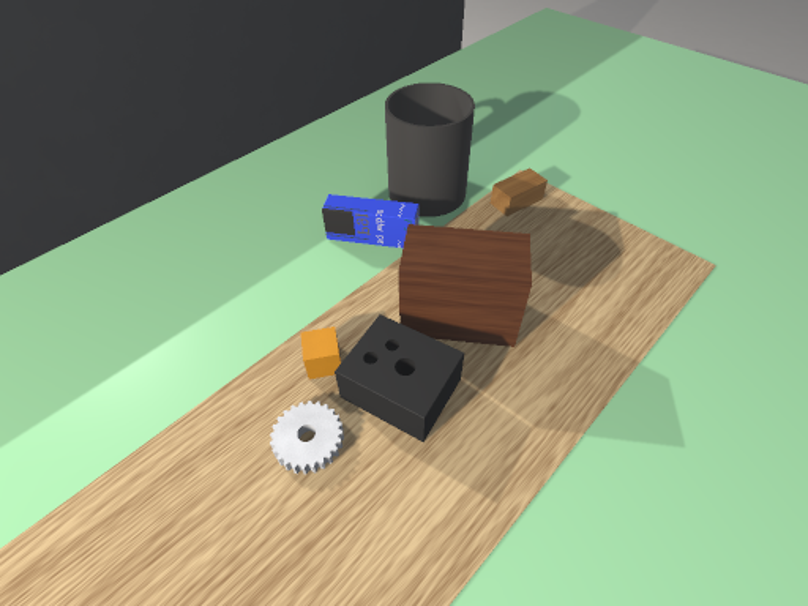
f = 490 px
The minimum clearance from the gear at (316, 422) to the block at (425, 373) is 14 mm.
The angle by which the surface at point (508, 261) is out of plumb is 90°.
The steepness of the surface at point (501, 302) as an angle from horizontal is 90°.
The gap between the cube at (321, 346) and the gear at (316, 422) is 26 mm.
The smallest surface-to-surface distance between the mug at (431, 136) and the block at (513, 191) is 29 mm.
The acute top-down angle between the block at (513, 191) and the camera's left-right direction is 34°.
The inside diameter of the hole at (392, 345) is 11 mm.
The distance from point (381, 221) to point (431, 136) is 91 mm.
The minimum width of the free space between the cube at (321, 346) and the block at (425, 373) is 11 mm.
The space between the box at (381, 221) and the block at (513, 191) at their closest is 94 mm.
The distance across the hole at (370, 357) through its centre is 11 mm.
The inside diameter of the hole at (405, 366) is 15 mm.
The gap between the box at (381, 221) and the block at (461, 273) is 52 mm.
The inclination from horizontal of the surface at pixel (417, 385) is 0°.
